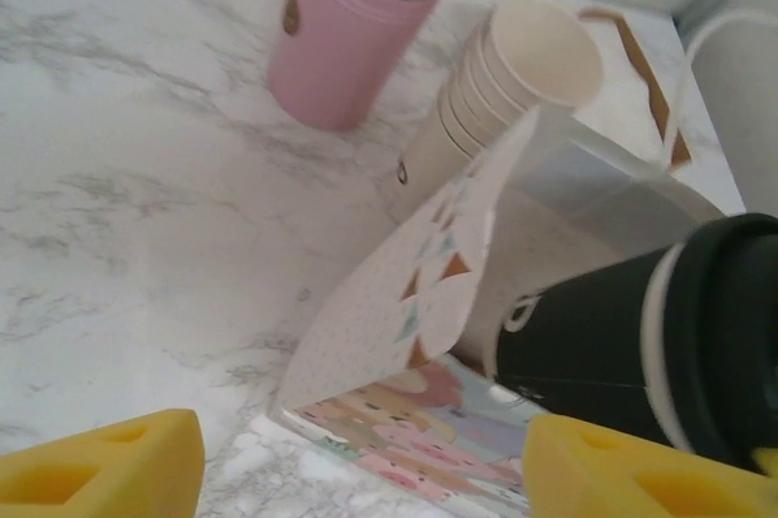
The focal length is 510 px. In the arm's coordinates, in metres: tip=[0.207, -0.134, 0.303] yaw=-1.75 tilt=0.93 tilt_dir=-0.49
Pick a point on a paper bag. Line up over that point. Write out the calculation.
Paper bag: at (553, 204)
Where the gripper would land: (207, 463)
Offset right in the picture ≈ 0.130 m
Offset up in the picture ≈ 0.119 m
Picture right, in the arm's axes = (cos(yaw), sin(yaw)) = (cos(-1.75), sin(-1.75)) = (-0.178, -0.984)
Picture up, in the arm's axes = (-sin(yaw), cos(yaw)) = (0.984, -0.178)
Move = offset right * picture right + offset up * picture up = 0.130 * (-0.178, -0.984) + 0.119 * (0.984, -0.178) = (0.094, -0.149) m
New position = tip + move = (0.207, -0.134) + (0.094, -0.149) = (0.301, -0.283) m
Length of the move = sqrt(0.094^2 + (-0.149)^2) = 0.176 m
Lined up to begin with (within 0.02 m)? 0.176 >= 0.02, so no
